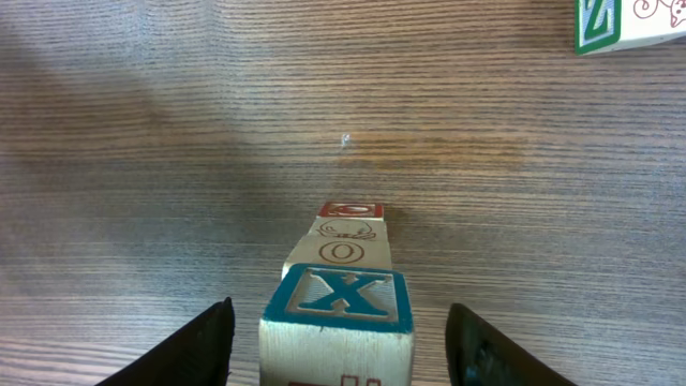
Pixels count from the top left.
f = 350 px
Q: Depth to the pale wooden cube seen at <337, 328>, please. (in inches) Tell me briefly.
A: About 2.5 in.
